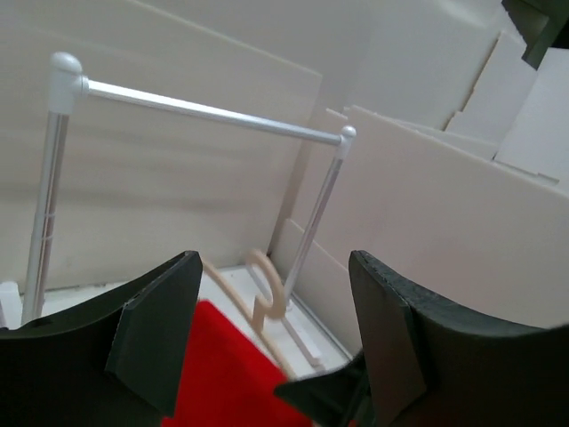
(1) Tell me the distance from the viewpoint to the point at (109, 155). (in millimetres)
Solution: 638 millimetres
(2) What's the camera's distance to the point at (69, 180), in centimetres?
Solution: 61.7 centimetres
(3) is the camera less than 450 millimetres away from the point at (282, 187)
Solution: no
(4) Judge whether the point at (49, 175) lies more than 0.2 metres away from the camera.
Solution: yes
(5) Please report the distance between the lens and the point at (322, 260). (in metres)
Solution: 0.939 metres
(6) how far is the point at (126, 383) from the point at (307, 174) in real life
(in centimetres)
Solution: 91.6 centimetres
